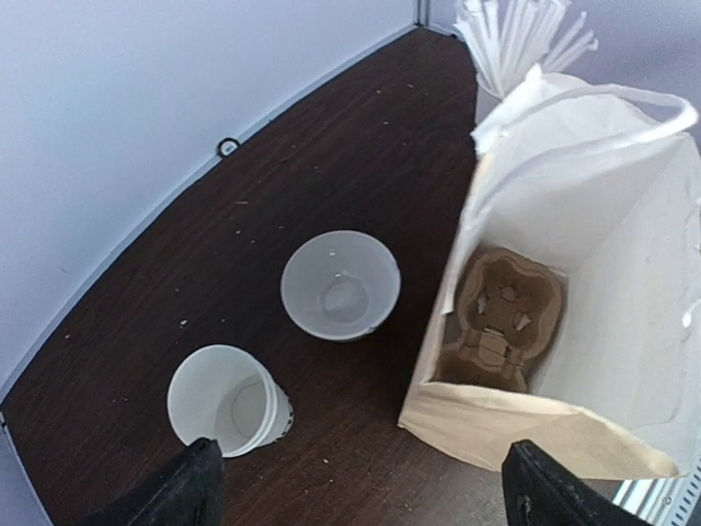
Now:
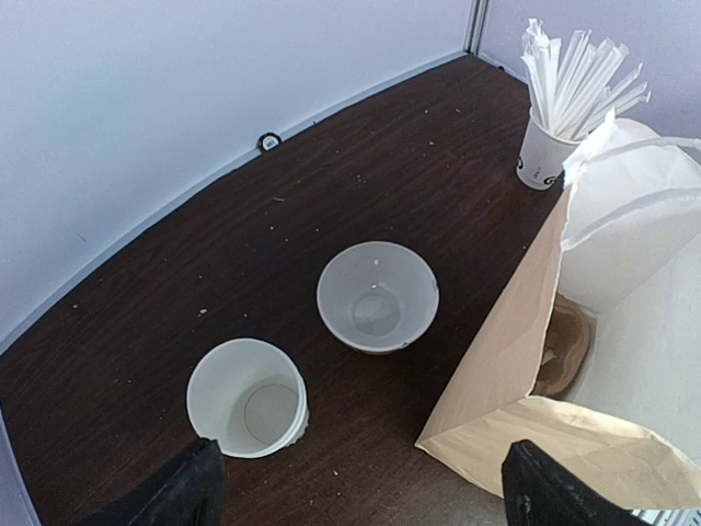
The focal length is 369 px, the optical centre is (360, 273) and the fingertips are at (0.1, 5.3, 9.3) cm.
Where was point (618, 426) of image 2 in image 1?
[539, 405]
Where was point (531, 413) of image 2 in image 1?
[443, 397]
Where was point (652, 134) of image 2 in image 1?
[582, 85]
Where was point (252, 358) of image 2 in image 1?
[226, 363]
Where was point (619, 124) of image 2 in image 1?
[547, 79]
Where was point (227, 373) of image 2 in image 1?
[204, 380]
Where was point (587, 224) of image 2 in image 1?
[525, 185]
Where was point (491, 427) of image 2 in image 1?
[430, 408]
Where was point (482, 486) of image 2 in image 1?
[465, 460]
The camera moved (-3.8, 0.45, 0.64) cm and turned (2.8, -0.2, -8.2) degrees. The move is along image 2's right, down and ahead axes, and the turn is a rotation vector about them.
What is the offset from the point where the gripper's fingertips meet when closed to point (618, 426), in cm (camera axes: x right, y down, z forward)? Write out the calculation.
Match in image 1: (539, 405)
Lens distortion: too large to triangulate
Depth by eye ~ 10.1 cm
Right of the camera ~ 9.1 cm
Down from the camera ~ 5.4 cm
From the fingertips = (right, down, depth) - fingertips = (9.1, 5.4, 10.1) - (0.1, 5.3, 9.3) = (9.0, 0.1, 0.8) cm
Between the fingers? no
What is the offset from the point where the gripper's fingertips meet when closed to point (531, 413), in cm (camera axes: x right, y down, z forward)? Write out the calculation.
Match in image 1: (443, 397)
Lens distortion: too large to triangulate
Depth by eye ~ 12.1 cm
Right of the camera ~ 6.4 cm
Down from the camera ~ 5.2 cm
From the fingertips = (right, down, depth) - fingertips = (6.4, 5.2, 12.1) - (0.1, 5.3, 9.3) = (6.3, -0.1, 2.8) cm
Between the fingers? no
